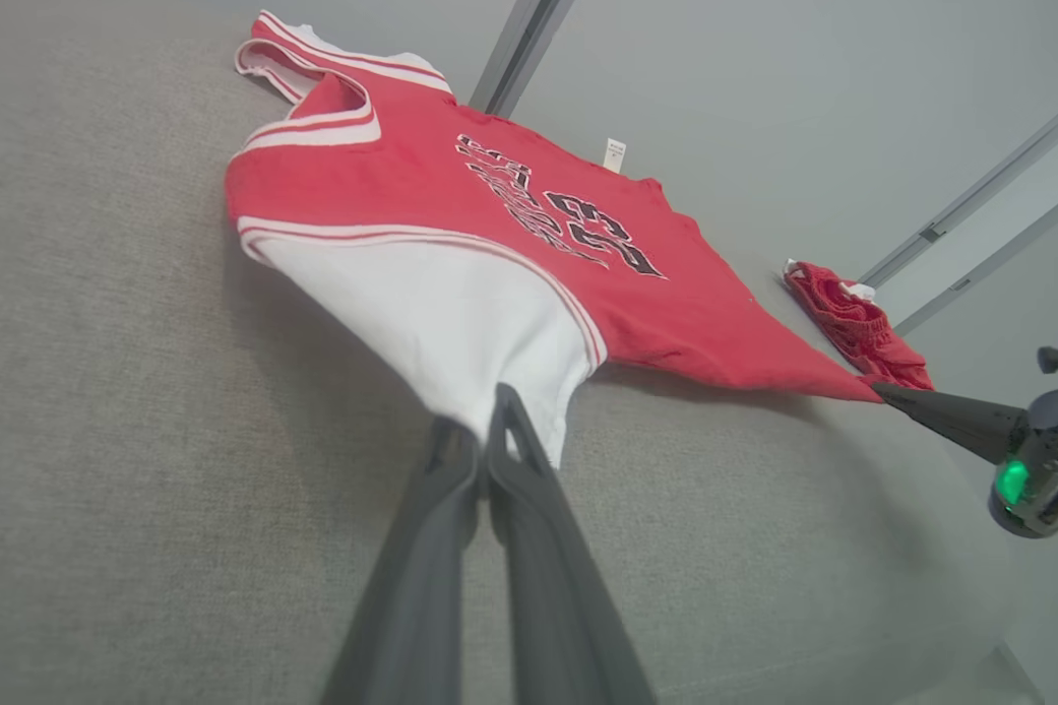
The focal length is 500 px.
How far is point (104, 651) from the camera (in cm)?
11.7
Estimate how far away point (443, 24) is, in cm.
64.6
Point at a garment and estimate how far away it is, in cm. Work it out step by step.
Location: (837, 302)
Edges: (836, 345), (881, 309)
Size in the image = sqrt((881 - 836)^2 + (345 - 309)^2) = 58 px
Physical size ≈ 6.0 cm
Depth = focal length * physical size / size in the image = 500 * 6.0 / 58 = 51.7 cm
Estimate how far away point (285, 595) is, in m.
0.144
